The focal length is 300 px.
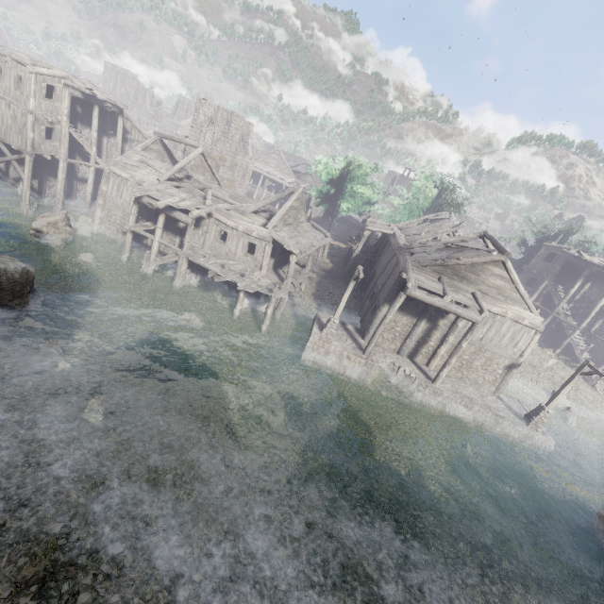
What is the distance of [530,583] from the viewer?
10656 mm

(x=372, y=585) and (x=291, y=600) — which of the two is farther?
(x=372, y=585)

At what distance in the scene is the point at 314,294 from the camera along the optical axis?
26297mm

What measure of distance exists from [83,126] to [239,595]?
113 ft

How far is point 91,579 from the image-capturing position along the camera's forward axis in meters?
6.74

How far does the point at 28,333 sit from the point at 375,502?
52.5ft

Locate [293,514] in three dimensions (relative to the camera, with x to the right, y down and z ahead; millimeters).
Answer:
(-295, 6997, 9930)

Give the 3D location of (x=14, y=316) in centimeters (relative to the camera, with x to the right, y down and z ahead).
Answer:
(-1293, 66, 1359)

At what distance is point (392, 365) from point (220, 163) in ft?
98.0

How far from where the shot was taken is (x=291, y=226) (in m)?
24.1

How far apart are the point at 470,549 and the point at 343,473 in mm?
5026

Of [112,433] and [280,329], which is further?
[280,329]

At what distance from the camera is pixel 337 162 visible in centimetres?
3694

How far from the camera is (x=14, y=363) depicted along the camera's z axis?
1148cm

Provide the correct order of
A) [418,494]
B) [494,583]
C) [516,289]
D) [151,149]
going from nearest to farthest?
[494,583] → [418,494] → [516,289] → [151,149]

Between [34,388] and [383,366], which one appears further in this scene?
[383,366]

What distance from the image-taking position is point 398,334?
20.3 meters

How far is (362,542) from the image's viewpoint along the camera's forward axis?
9.91 meters

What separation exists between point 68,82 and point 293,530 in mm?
31667

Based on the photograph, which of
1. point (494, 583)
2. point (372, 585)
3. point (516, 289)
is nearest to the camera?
point (372, 585)

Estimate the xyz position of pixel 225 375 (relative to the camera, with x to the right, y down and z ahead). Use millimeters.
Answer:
(-3834, 3646, 15055)

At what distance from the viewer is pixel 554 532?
13164mm

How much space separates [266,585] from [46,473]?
6.76 m
